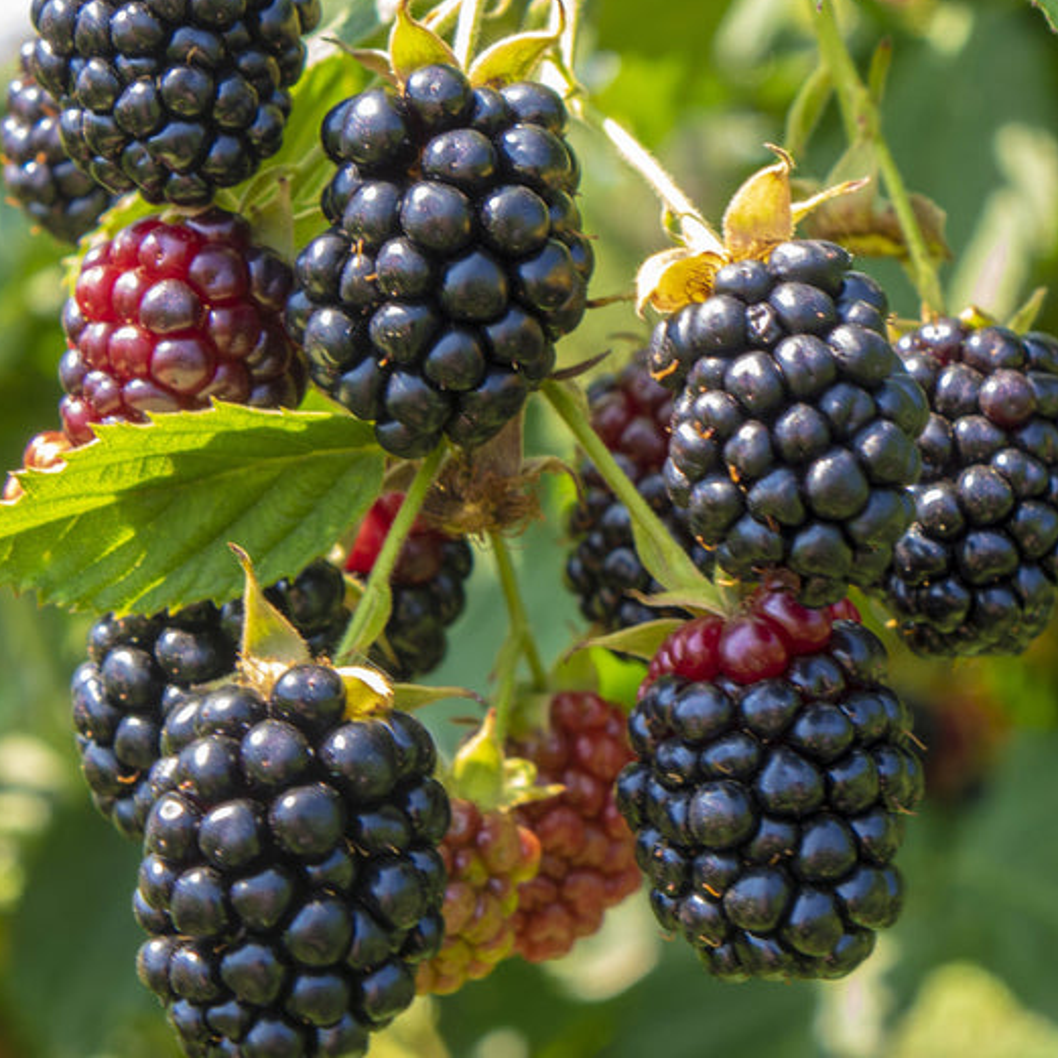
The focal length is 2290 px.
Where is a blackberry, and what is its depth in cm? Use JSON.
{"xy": [772, 788], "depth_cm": 15.0}
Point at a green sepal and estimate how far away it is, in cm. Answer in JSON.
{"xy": [267, 624], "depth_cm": 15.4}
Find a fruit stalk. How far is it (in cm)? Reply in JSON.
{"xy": [870, 126], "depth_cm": 18.3}
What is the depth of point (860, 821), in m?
0.15
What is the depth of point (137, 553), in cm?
16.1
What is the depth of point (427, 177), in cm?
15.0
